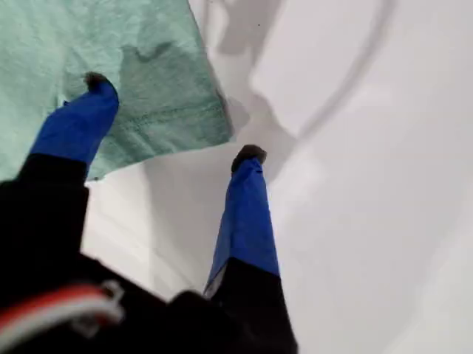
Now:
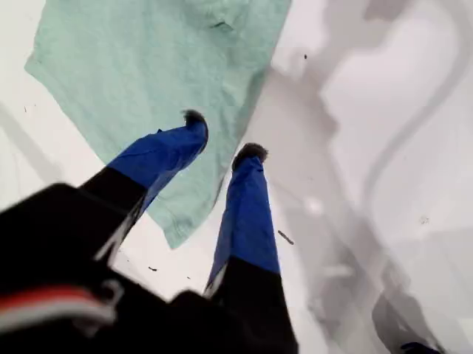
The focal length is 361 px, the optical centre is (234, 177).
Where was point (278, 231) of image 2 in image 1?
hidden
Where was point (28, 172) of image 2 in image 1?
out of view
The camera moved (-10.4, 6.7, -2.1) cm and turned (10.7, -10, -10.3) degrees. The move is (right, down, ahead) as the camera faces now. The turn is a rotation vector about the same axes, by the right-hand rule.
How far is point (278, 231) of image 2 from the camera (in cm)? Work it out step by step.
In image 1: hidden, so can't triangulate
Depth ≈ 28.7 cm
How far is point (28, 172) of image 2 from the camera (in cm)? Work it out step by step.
In image 1: out of view, so can't triangulate
Depth ≈ 44.2 cm
